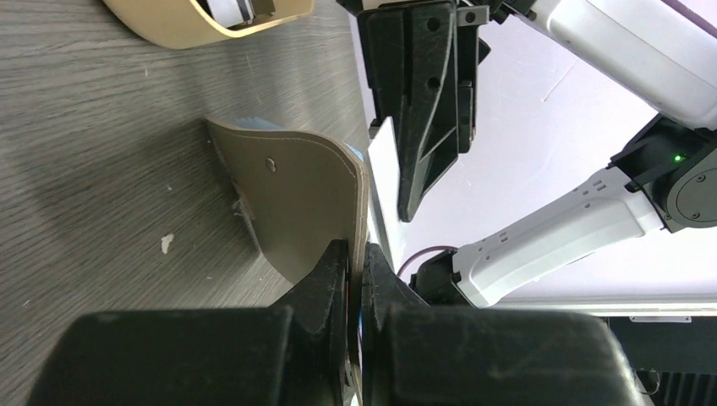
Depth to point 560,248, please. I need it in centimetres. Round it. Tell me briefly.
Point 560,248 appears at a camera distance of 36 centimetres.
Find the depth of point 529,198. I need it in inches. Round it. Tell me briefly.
Point 529,198 is at a depth of 27 inches.
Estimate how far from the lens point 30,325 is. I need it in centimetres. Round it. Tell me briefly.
In camera coordinates, point 30,325 has a depth of 12 centimetres.
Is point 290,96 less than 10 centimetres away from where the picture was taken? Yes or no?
no
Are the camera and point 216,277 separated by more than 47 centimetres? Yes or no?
no
